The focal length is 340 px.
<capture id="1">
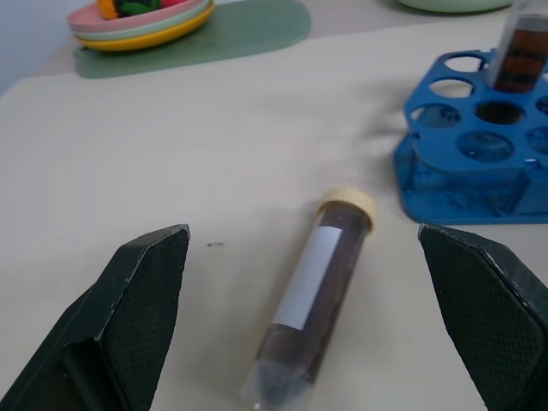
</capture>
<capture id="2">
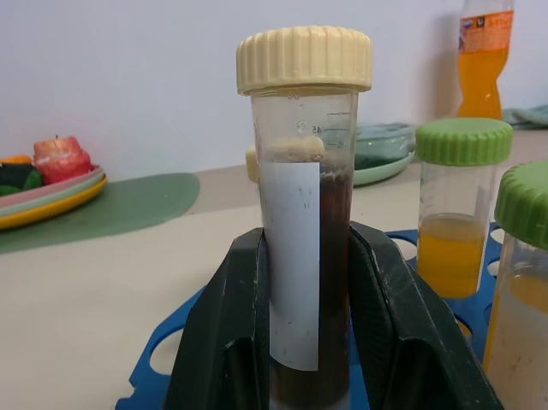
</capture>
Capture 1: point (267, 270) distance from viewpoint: 19.0 centimeters
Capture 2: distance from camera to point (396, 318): 6.0 centimeters
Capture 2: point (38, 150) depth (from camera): 47.0 centimeters
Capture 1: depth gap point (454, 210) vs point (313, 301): 5.0 centimeters
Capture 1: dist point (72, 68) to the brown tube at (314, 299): 47.5 centimeters
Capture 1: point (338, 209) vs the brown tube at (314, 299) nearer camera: the brown tube at (314, 299)
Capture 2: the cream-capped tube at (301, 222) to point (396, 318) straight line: 3.0 centimeters
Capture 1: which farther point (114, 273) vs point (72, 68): point (72, 68)
